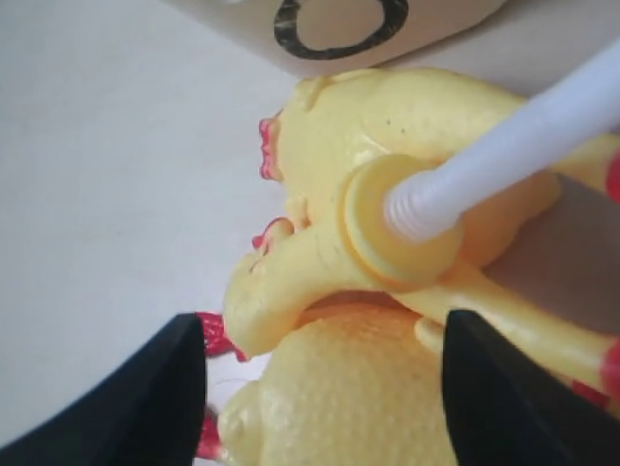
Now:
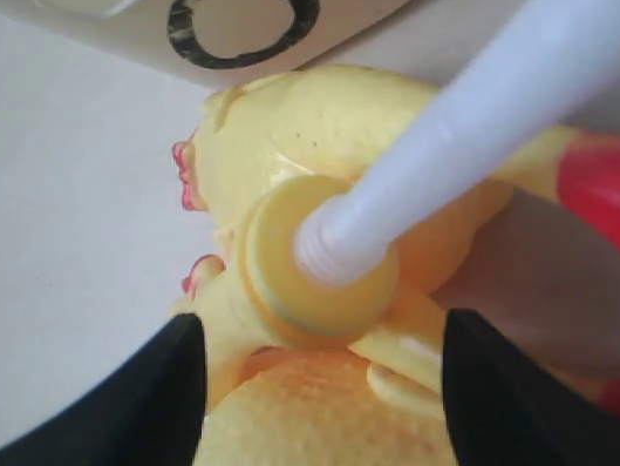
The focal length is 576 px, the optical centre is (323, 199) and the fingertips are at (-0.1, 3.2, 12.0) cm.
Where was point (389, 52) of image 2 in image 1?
[463, 60]
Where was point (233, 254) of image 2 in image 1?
[331, 209]
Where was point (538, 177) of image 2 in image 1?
[591, 171]
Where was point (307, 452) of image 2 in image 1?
[362, 379]
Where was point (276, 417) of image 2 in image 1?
[337, 350]
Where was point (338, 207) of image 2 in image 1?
[426, 179]
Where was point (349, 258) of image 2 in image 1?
[432, 219]
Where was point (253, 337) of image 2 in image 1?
[335, 278]
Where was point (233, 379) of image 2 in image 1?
[294, 323]
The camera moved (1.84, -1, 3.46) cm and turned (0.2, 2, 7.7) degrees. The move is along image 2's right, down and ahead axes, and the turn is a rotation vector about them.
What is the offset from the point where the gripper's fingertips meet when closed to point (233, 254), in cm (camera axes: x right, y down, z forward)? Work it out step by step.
Same point in image 1: (331, 209)
Lens distortion: small
With the camera's turn undone = (331, 209) rotated by (-0.2, -2, -7.7) degrees = (312, 211)
Disparity in x = 312 - 233 = 79 px
Pixels from centre = 312 - 323 = -11 px
Depth = (focal length * move right - pixels from centre * move ahead) / disparity = (576 * 1.84 - (-11) * 3.46) / 79 = (1059.84 - (-38.06)) / 79 = 1097.9 / 79 = 13.9 cm
Right of the camera = (x - centre x) * depth / focal length = (233 - 323) * 13.9 / 576 = -2.2 cm
Down from the camera = (y - centre y) * depth / focal length = (254 - 199) * 13.9 / 576 = 1.3 cm
From the fingertips = (right, down, depth) - fingertips = (-2.2, 1.3, 13.9) - (-0.1, 3.2, 12.0) = (-2.1, -1.9, 1.9) cm
Would the fingertips close on that exact spot? no
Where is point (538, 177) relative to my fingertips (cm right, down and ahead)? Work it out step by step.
Same point in image 1: (591, 171)
Lens distortion: small
With the camera's turn undone = (591, 171) rotated by (-0.2, -2, -7.7) degrees = (561, 140)
Disparity in y = 140 - 177 = -37 px
Pixels from centre = 140 - 199 = -59 px
Depth = (focal length * move down - pixels from centre * move ahead) / disparity = (576 * (-1) - (-59) * 3.46) / (-37) = (-576 - (-204.14)) / (-37) = -371.86 / (-37) = 10.1 cm
Right of the camera = (x - centre x) * depth / focal length = (538 - 323) * 10.1 / 576 = 3.8 cm
Down from the camera = (y - centre y) * depth / focal length = (177 - 199) * 10.1 / 576 = -0.4 cm
From the fingertips = (right, down, depth) - fingertips = (3.8, -0.4, 10.1) - (-0.1, 3.2, 12.0) = (3.9, -3.6, -1.9) cm
Would the fingertips close on that exact spot? no
